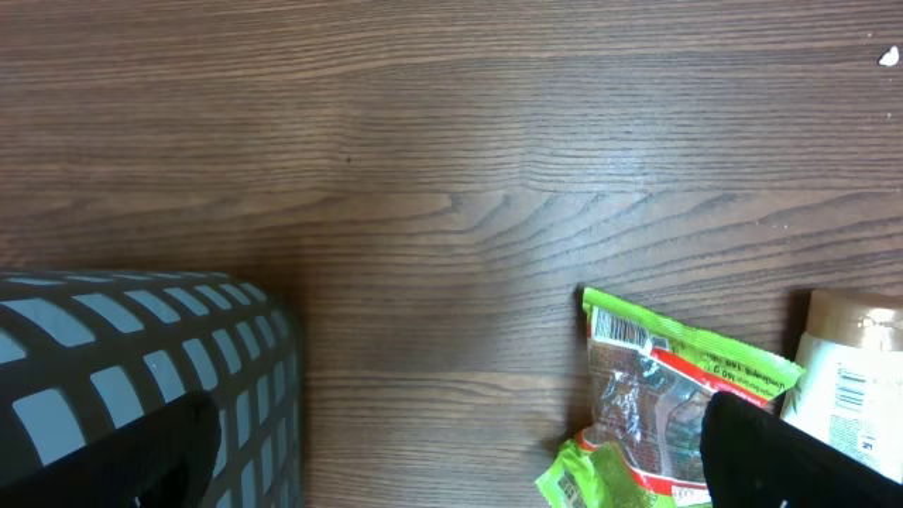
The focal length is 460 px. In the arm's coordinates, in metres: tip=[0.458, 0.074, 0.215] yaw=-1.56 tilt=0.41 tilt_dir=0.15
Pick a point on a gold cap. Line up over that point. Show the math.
Gold cap: at (854, 319)
Where the gripper would land: (470, 289)
Error right in the picture ≈ 0.223 m
Error up in the picture ≈ -0.008 m
Picture right, in the arm's axes = (cos(yaw), sin(yaw)) = (cos(-1.56), sin(-1.56)) = (0.011, -1.000)
Picture up, in the arm's axes = (-sin(yaw), cos(yaw)) = (1.000, 0.011)
Move = error right × picture right + error up × picture up = 0.223 × (0.011, -1.000) + (-0.008) × (1.000, 0.011) = (-0.006, -0.223) m
New position = tip + move = (0.458, 0.074) + (-0.006, -0.223) = (0.452, -0.149) m
Length of the move = √((-0.006)² + (-0.223)²) = 0.223 m
Lined up before the move (within 0.02 m)? 0.223 ≥ 0.02, so no
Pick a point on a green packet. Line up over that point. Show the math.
Green packet: at (663, 361)
Where the gripper would land: (470, 289)
Error right in the picture ≈ 0.118 m
Error up in the picture ≈ -0.036 m
Picture right, in the arm's axes = (cos(yaw), sin(yaw)) = (cos(-1.56), sin(-1.56)) = (0.011, -1.000)
Picture up, in the arm's axes = (-sin(yaw), cos(yaw)) = (1.000, 0.011)
Move = error right × picture right + error up × picture up = 0.118 × (0.011, -1.000) + (-0.036) × (1.000, 0.011) = (-0.035, -0.118) m
New position = tip + move = (0.458, 0.074) + (-0.035, -0.118) = (0.423, -0.044) m
Length of the move = √((-0.035)² + (-0.118)²) = 0.123 m
Lined up before the move (within 0.02 m)? 0.123 ≥ 0.02, so no
